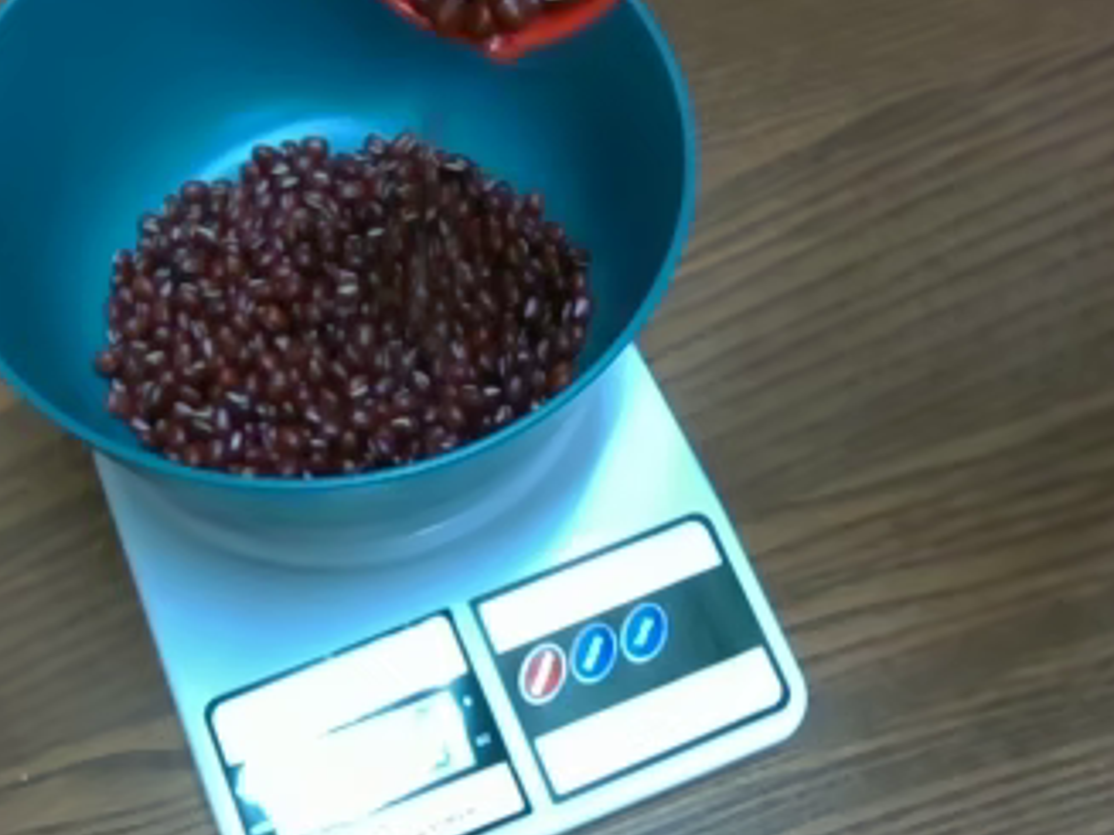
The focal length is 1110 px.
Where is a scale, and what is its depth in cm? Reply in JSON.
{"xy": [458, 686], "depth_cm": 28.2}
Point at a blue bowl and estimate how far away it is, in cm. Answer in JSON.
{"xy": [161, 56], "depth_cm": 29.0}
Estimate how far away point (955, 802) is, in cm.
28.8
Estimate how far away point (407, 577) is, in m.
0.289
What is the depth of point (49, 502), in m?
0.324
